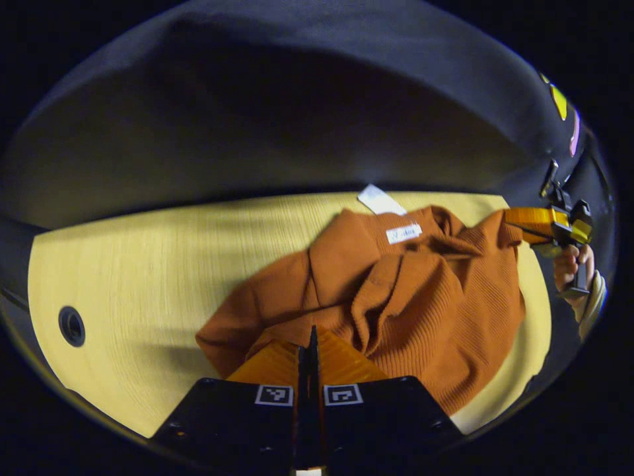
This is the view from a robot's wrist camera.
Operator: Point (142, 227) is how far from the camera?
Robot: Approx. 18.0cm.
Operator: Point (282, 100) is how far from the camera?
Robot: Approx. 10.4cm.
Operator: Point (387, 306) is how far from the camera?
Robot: Approx. 17.5cm.
